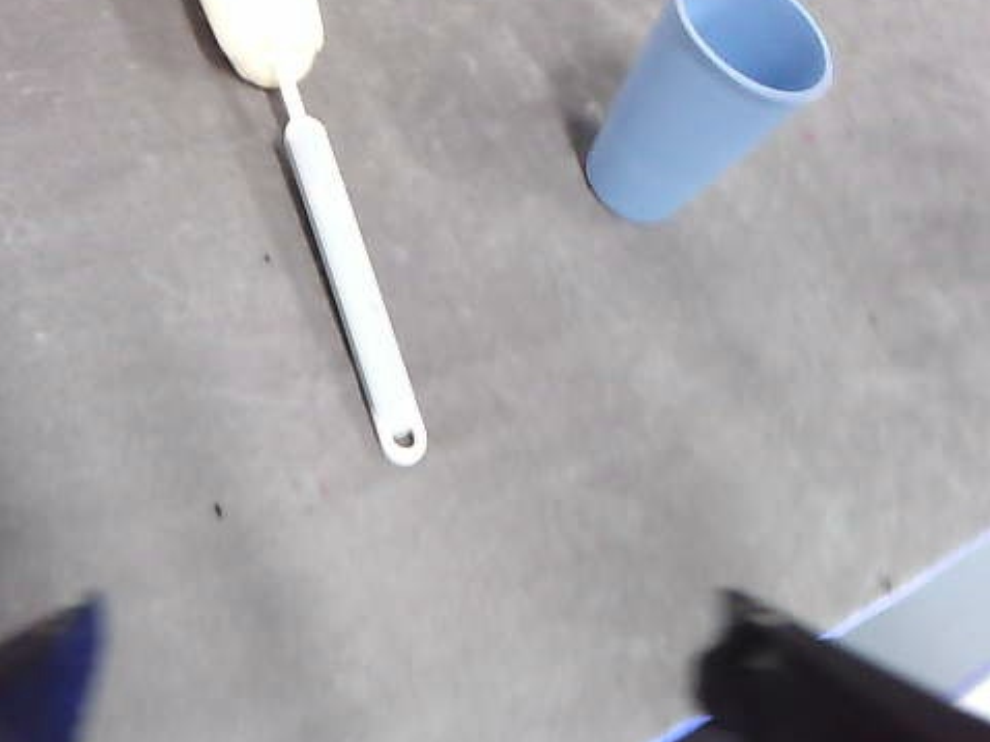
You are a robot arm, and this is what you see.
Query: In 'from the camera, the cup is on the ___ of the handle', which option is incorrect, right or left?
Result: left
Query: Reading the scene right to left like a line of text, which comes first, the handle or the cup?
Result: the cup
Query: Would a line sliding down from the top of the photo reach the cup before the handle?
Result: yes
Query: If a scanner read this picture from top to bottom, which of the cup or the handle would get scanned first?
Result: the cup
